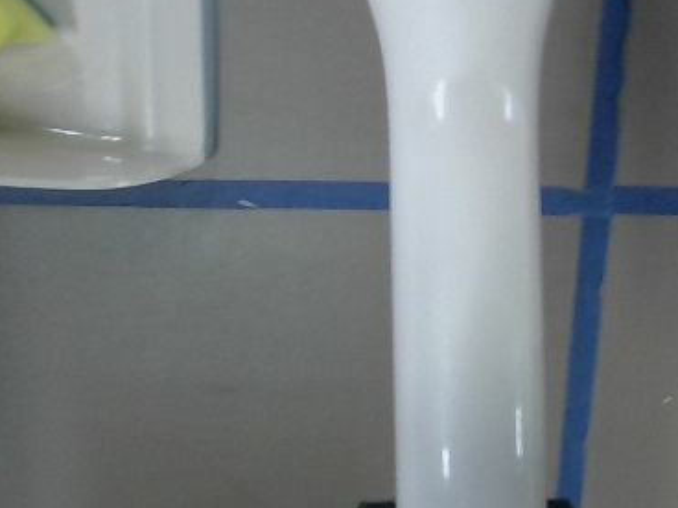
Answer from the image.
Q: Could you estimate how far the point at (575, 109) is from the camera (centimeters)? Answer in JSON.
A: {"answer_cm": 27.3}
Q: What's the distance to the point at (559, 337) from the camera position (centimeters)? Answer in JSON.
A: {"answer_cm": 29.7}
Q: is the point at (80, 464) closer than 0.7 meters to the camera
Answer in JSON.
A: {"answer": true}
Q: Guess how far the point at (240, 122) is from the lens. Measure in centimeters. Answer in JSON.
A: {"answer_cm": 28.8}
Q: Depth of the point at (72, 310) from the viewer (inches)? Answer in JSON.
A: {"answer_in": 12.4}
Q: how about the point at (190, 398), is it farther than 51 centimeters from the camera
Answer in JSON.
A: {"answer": false}
